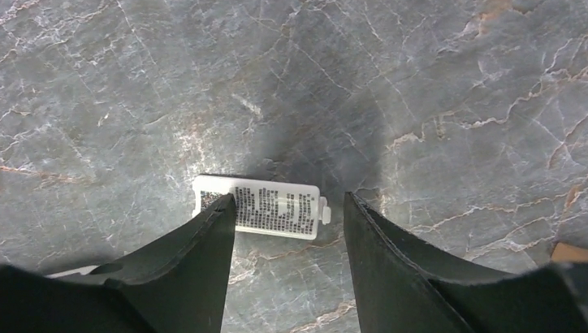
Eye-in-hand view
1. For this image, is the spot at pixel x=358, y=250 less than 51 millimetres away from the camera? (Y/N)
N
2. From this vantage point, how far off is the spot at pixel x=10, y=110? No need to be exact. Spell it out.
one hundred fifty-five millimetres
3. Depth of the spot at pixel x=48, y=141 from the viewer? No need to be exact. Spell it out.
one hundred fifty-seven millimetres
4. Is the spot at pixel x=361, y=290 in excess of 60 millimetres from the lens? (Y/N)
Y
5. Checking: how far is the spot at pixel x=490, y=55 from my camera right now? No need to be exact. Spell it out.
one hundred thirty-nine millimetres
6. From this vantage point, how far off is the spot at pixel x=152, y=67? No need to be exact. Spell it out.
one hundred forty-seven millimetres
7. Looking at this photo, what's the depth of the spot at pixel x=215, y=116? No need to be exact. Spell it out.
one hundred fifty millimetres
8. I'd like to know the distance between the spot at pixel x=215, y=116 and the spot at pixel x=490, y=55. No need to be exact. Spell it out.
one hundred fifteen millimetres
